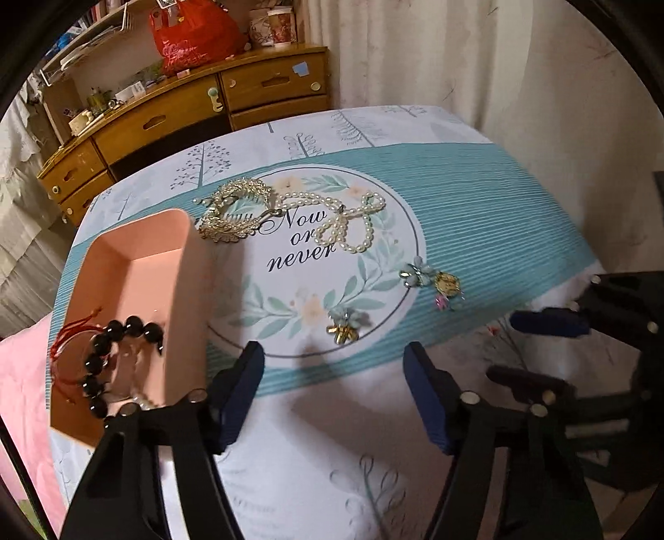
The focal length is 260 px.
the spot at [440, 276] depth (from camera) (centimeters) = 17
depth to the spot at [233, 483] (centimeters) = 11
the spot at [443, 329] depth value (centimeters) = 16
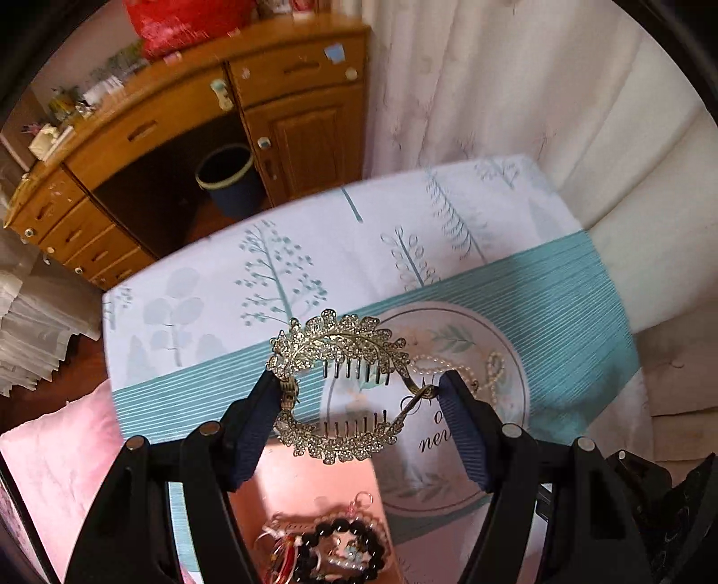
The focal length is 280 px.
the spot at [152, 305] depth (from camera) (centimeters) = 25
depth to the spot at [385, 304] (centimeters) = 26
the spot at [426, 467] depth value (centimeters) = 21
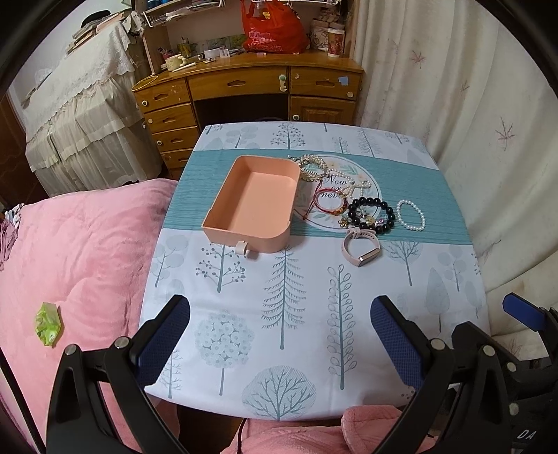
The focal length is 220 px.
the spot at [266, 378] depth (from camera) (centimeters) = 25
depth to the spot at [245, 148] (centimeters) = 48
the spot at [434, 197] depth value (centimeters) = 40
